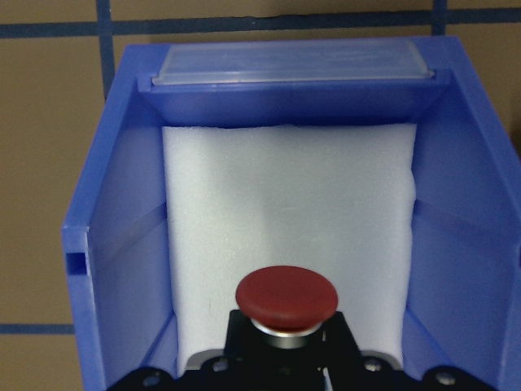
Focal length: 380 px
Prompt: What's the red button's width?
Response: 3.8 centimetres

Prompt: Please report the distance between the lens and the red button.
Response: 13.8 centimetres

